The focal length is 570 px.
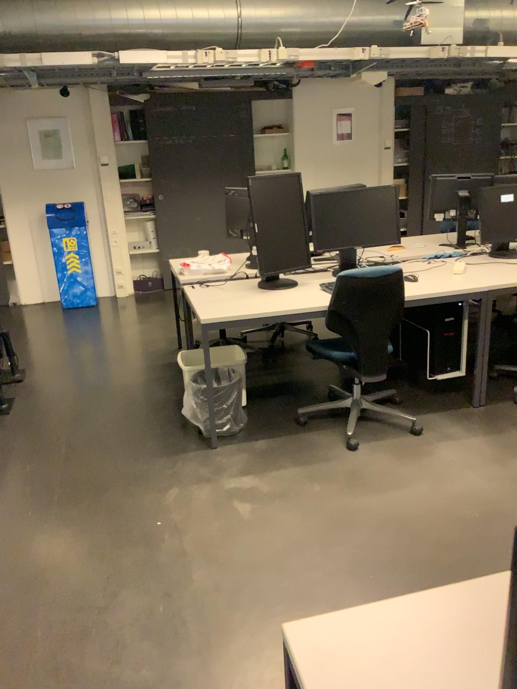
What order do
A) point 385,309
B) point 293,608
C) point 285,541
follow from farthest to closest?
point 385,309, point 285,541, point 293,608

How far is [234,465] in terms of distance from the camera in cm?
290

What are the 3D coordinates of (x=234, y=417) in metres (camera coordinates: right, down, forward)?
(-0.13, 0.45, 3.21)

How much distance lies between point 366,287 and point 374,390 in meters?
1.01

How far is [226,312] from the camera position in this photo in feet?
9.75

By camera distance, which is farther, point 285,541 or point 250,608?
point 285,541

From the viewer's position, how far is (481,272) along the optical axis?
3508 mm

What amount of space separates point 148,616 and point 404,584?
903 mm

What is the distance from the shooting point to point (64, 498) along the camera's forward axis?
268 cm

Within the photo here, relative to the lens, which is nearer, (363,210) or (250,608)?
(250,608)

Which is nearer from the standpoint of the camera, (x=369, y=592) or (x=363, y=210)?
(x=369, y=592)

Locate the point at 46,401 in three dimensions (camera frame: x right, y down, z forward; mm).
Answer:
(-1390, 421, 3773)

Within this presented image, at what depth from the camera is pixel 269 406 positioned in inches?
139

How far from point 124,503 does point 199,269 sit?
1.75m

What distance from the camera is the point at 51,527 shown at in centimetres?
247

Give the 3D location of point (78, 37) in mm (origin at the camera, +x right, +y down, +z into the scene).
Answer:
(-1338, -2234, 4285)

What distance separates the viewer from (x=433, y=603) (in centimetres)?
101

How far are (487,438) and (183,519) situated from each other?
5.41ft

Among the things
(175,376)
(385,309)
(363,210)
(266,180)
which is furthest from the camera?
(175,376)

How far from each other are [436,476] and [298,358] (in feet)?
5.72

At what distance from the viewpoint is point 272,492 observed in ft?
8.69

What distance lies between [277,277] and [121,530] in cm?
174

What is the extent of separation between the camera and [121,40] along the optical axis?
14.5ft
